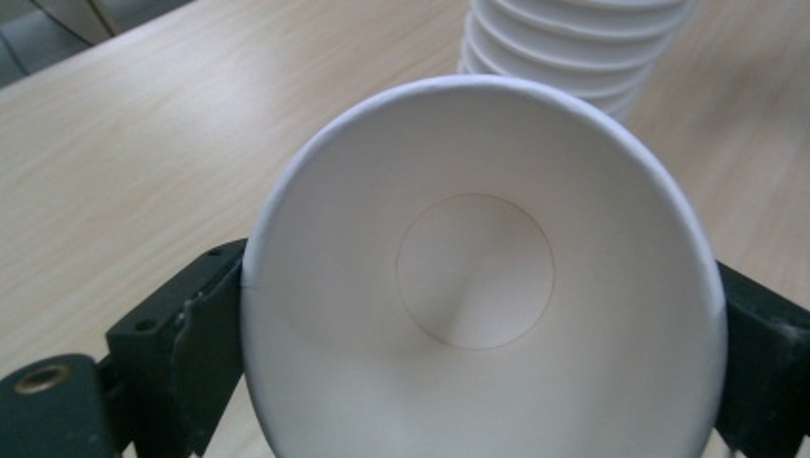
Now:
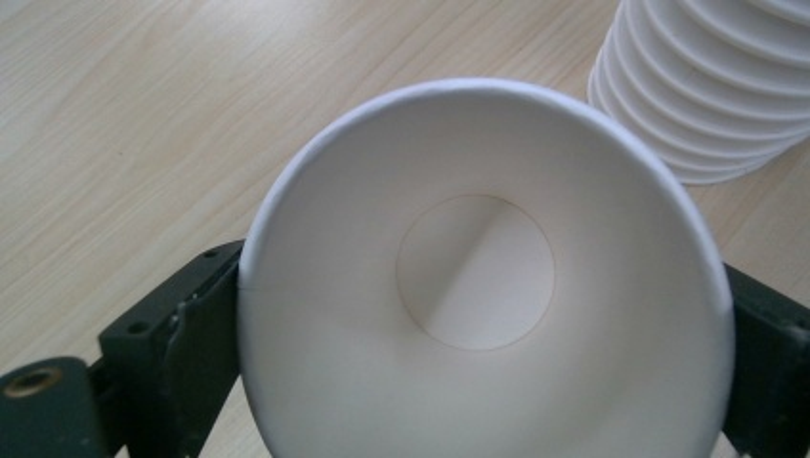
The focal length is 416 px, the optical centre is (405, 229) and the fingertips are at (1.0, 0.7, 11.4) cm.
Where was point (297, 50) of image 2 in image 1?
[238, 135]
